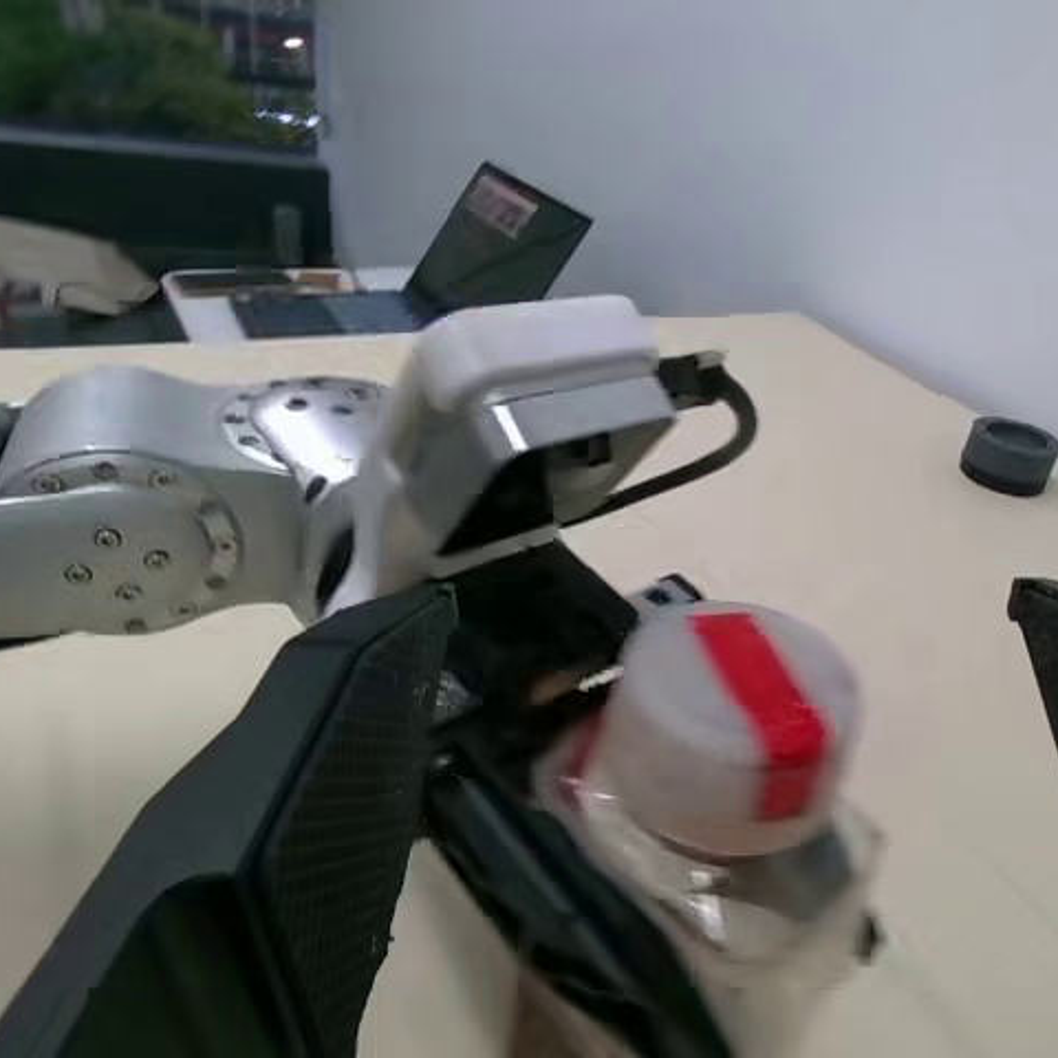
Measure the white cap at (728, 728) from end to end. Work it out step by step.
True span ≈ 3.9 cm
Edge pixels: (692, 849), (765, 609)
Span in the image = √((765 − 692)² + (849 − 609)²) = 251 px
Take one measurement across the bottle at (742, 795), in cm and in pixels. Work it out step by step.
True span ≈ 6.2 cm
Edge pixels: (626, 644), (856, 943)
Span in the image = √((856 − 626)² + (943 − 644)²) = 377 px
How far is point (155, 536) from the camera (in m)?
0.211
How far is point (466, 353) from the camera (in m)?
0.141
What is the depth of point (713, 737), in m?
0.121
